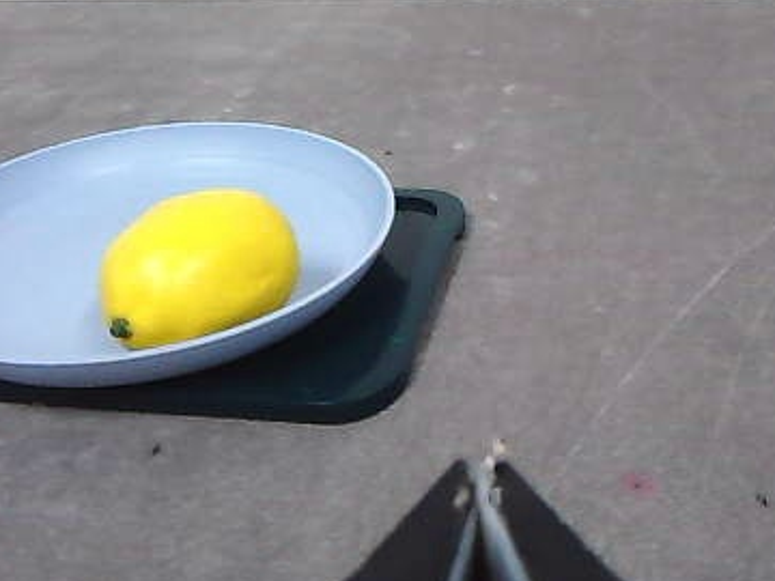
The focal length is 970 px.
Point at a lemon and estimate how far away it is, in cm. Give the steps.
Pixel: (207, 259)
Opposite edges: (101, 290), (294, 235)
Span in pixels = √((294 − 101)² + (290 − 235)²) = 201 px
True span ≈ 6.8 cm
Distance from the camera = focal length × true span ÷ span in pixels = 970 × 6.8 ÷ 201 = 32.8 cm
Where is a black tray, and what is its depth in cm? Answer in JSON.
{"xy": [345, 366], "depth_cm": 34.8}
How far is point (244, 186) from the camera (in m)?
0.452
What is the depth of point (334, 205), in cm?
42.4
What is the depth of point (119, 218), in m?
0.438
